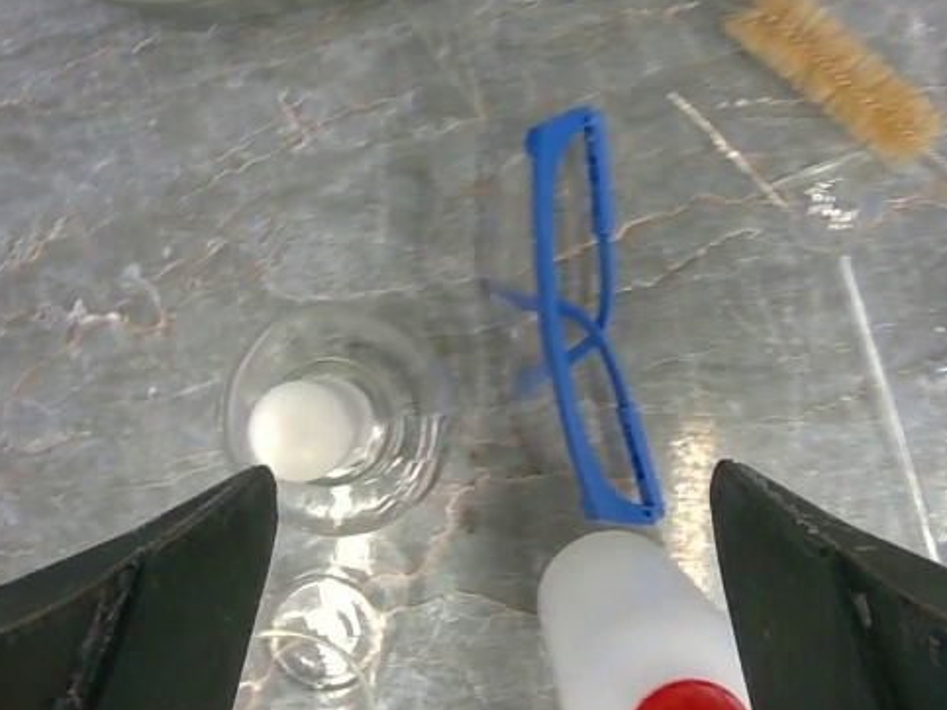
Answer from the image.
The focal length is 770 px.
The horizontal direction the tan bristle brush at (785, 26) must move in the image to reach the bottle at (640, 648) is left.
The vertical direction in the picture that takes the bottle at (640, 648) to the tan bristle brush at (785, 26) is up.
